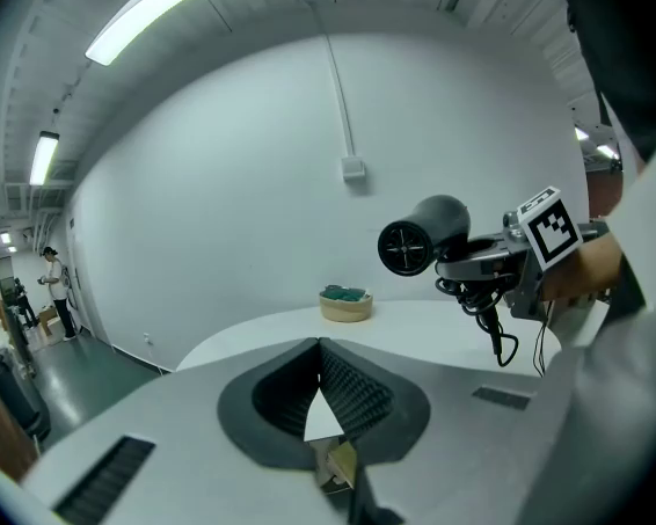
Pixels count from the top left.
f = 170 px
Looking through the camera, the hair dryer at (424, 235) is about 5.2 inches away.
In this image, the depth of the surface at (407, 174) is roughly 26.1 inches.
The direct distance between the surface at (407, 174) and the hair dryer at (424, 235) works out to 27.1 inches.
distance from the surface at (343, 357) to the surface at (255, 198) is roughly 31.9 inches
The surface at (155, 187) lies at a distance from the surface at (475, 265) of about 59.3 inches.
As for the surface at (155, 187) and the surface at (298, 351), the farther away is the surface at (155, 187).
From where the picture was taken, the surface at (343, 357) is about 3.3 inches away.
